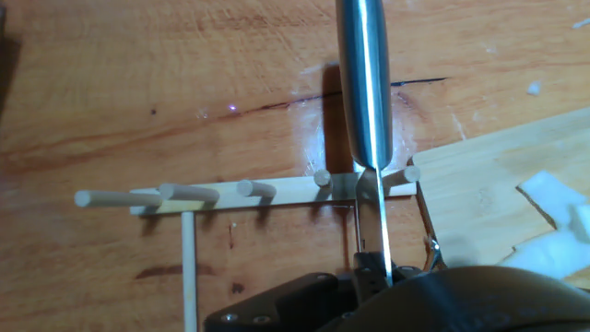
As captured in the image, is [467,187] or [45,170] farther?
[45,170]

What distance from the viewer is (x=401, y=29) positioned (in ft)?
1.096

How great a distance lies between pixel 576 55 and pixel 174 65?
317mm

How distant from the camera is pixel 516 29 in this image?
0.327 metres

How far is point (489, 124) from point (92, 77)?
12.64 inches

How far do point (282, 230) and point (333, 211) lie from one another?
0.137 feet

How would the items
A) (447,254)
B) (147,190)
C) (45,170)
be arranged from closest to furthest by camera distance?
(447,254)
(147,190)
(45,170)

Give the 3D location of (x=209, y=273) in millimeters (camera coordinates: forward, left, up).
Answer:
(322, 71, -81)

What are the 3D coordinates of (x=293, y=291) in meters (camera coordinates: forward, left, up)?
(0.128, 0.002, -0.038)

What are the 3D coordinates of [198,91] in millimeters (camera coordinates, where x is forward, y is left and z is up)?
(340, 84, 62)

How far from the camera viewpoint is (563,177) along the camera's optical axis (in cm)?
29.3

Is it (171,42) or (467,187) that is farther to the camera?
(171,42)

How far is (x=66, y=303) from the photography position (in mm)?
326

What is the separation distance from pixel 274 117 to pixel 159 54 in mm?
111

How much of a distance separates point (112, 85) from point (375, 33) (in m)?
0.251

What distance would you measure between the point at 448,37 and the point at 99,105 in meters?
0.287

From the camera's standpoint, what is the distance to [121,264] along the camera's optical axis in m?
0.327

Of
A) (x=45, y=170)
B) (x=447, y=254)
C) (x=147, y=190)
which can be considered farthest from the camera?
(x=45, y=170)

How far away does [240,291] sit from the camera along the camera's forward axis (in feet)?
1.046

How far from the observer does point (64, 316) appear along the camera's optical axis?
0.324m

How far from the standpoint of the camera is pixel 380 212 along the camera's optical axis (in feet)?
0.564

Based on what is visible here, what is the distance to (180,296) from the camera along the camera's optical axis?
32.1 cm
